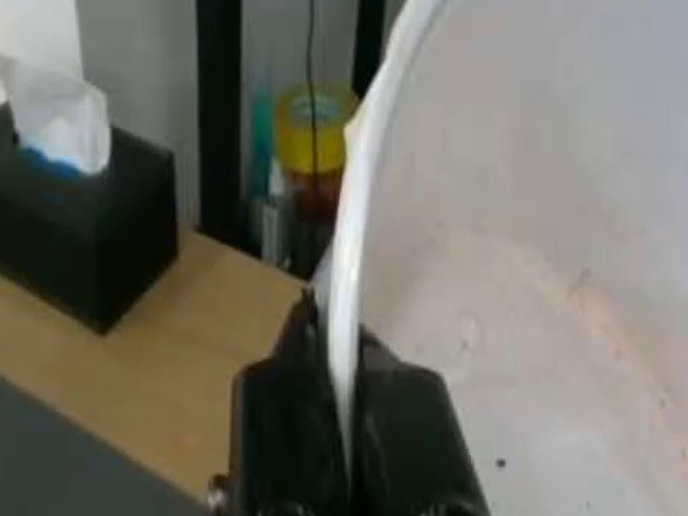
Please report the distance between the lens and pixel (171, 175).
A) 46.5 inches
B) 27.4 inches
B)
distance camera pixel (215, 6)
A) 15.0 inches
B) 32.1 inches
B)
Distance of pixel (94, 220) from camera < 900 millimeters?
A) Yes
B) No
A)
